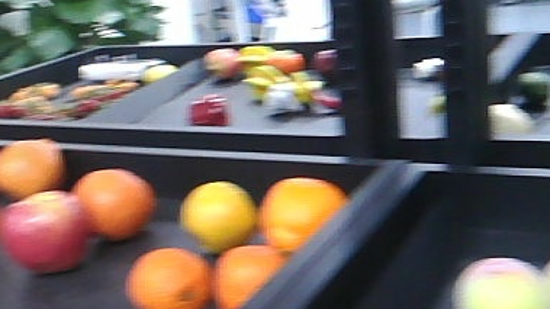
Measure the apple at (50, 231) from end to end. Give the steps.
Real size ≈ 9.3 cm
Edges: (5, 247), (87, 220)
Size in pixels = √((87 - 5)² + (247 - 220)²) = 86 px
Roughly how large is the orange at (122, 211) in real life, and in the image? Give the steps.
Real size ≈ 8.9 cm
Edges: (103, 170), (134, 234)
Size in pixels = √((134 - 103)² + (234 - 170)²) = 71 px
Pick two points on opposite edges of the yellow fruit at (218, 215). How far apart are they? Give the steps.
Real size ≈ 7.8 cm
Edges: (196, 239), (244, 190)
Size in pixels = √((244 - 196)² + (239 - 190)²) = 69 px
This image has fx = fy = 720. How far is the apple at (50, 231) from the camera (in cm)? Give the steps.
Depth = focal length × real size / size in pixels = 720 × 9.3 / 86 = 77.9 cm
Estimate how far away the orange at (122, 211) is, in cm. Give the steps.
Depth = focal length × real size / size in pixels = 720 × 8.9 / 71 = 90.3 cm
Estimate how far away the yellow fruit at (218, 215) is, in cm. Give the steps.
Depth = focal length × real size / size in pixels = 720 × 7.8 / 69 = 81.4 cm
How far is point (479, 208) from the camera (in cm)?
81.9
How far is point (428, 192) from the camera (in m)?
0.830
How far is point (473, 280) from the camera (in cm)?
60.4
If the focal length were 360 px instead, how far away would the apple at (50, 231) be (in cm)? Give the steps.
Depth = focal length × real size / size in pixels = 360 × 9.3 / 86 = 38.9 cm
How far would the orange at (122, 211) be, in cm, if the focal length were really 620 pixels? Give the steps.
Depth = focal length × real size / size in pixels = 620 × 8.9 / 71 = 77.7 cm
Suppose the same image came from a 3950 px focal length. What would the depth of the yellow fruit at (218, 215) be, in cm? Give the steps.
Depth = focal length × real size / size in pixels = 3950 × 7.8 / 69 = 446.5 cm
